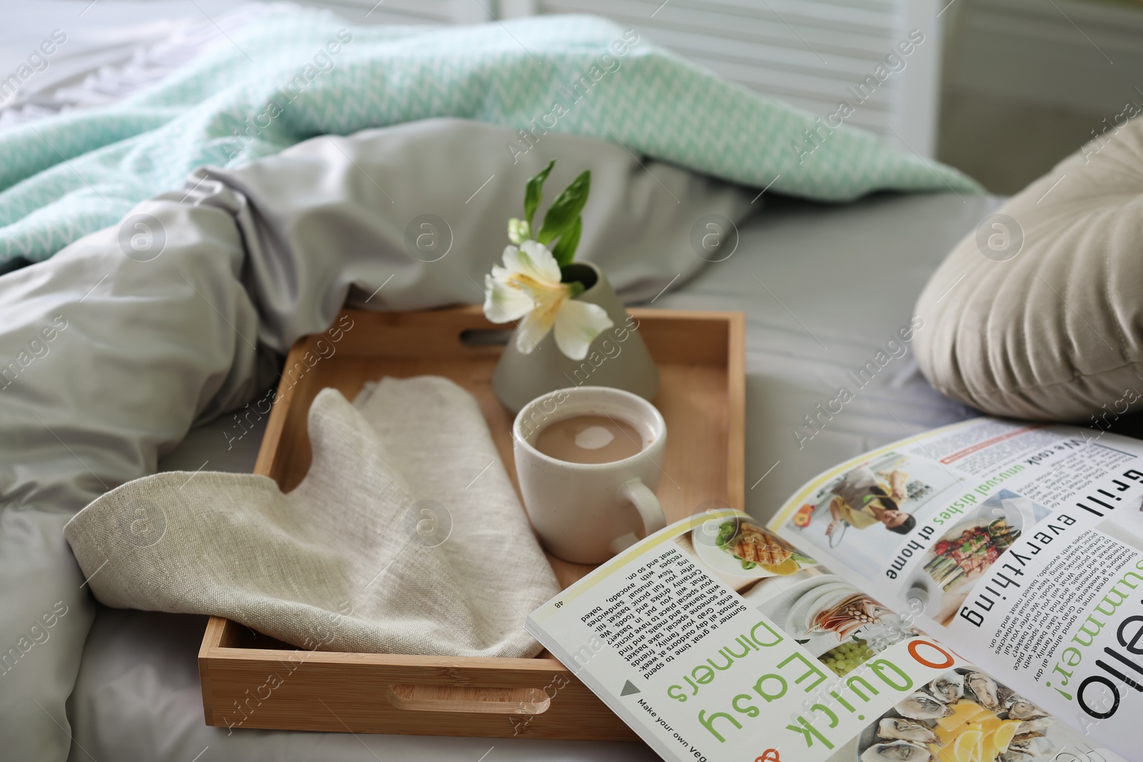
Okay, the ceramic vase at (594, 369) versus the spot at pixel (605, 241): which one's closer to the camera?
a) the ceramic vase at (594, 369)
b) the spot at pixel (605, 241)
a
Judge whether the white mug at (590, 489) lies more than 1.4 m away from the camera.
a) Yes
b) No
b
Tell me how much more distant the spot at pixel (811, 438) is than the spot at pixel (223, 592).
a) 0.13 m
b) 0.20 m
b
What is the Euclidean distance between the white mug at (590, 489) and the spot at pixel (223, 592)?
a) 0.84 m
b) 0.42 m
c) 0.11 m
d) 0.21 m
d
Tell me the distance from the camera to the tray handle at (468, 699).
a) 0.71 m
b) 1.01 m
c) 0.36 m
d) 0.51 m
a
